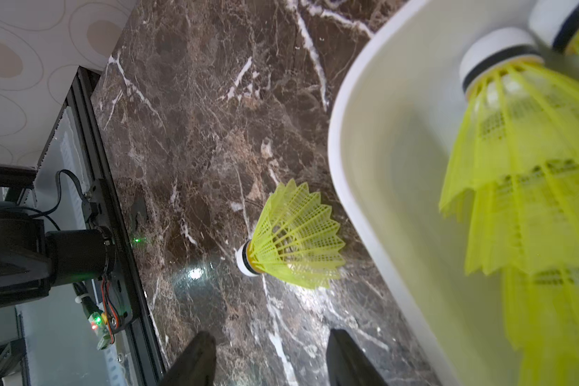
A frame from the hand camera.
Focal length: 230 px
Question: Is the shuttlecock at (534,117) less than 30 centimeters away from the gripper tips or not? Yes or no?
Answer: Yes

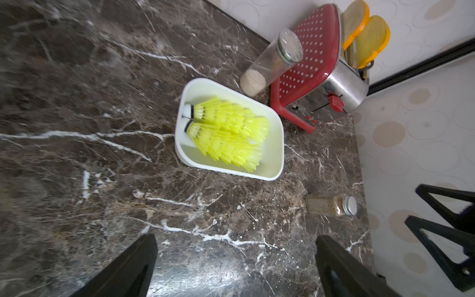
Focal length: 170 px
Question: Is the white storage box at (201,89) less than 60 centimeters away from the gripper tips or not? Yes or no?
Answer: Yes

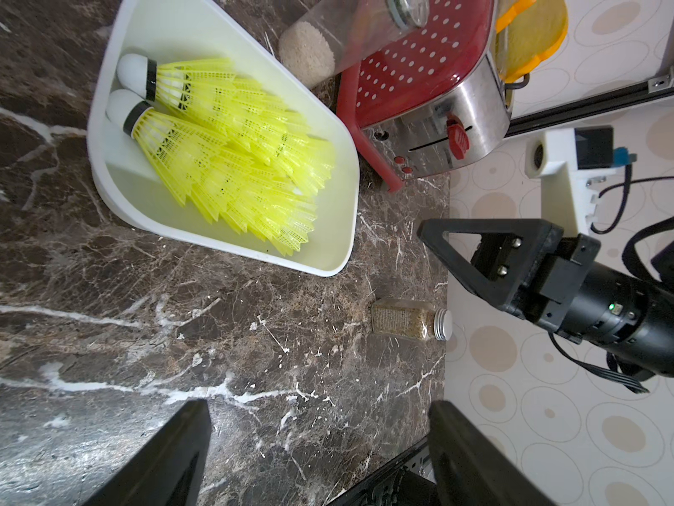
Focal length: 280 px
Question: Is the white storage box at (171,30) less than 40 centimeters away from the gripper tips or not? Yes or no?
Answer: Yes

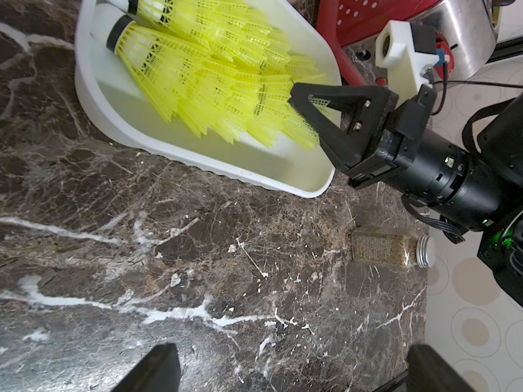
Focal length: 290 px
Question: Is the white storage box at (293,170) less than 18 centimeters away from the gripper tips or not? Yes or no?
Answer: No

